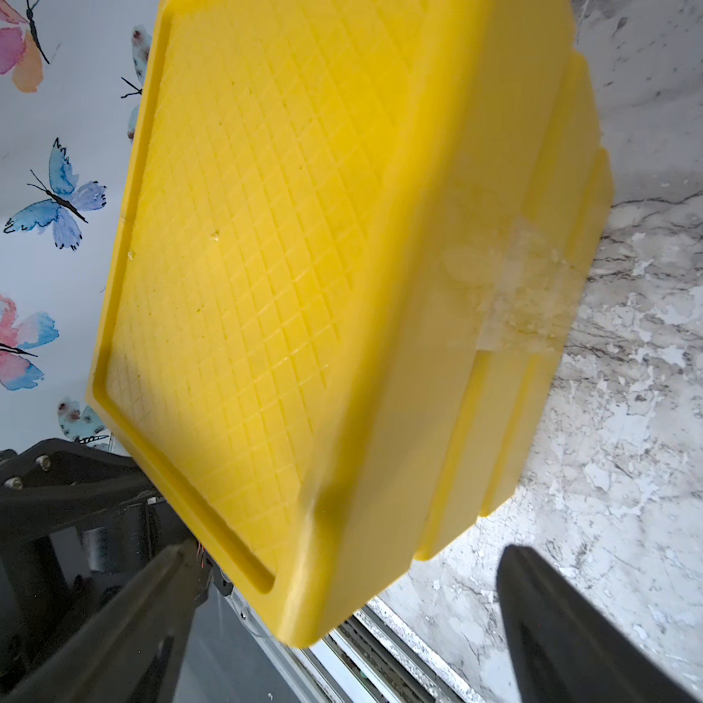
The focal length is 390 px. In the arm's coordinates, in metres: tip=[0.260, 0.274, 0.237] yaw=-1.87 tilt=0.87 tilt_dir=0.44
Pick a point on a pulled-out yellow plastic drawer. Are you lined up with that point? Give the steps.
Pulled-out yellow plastic drawer: pixel (366, 203)
Going straight down, the gripper lands at: (545, 466)
Gap right in the image ≈ 0.003 m
Gap up in the image ≈ 0.091 m
Image right, in the arm's axes = (cos(yaw), sin(yaw)) = (cos(-1.87), sin(-1.87)) = (-0.295, -0.956)
Image up, in the arm's axes = (-sin(yaw), cos(yaw)) = (0.956, -0.295)
Move = gap right × image right + gap up × image up = 0.003 × (-0.295, -0.956) + 0.091 × (0.956, -0.295) = (0.086, -0.030) m
Target = tip + move = (0.260, 0.274) + (0.086, -0.030) = (0.346, 0.244) m
Distance to move = √(0.086² + (-0.030)²) = 0.091 m
Lined up (within 0.02 m)? 0.091 ≥ 0.02, so no
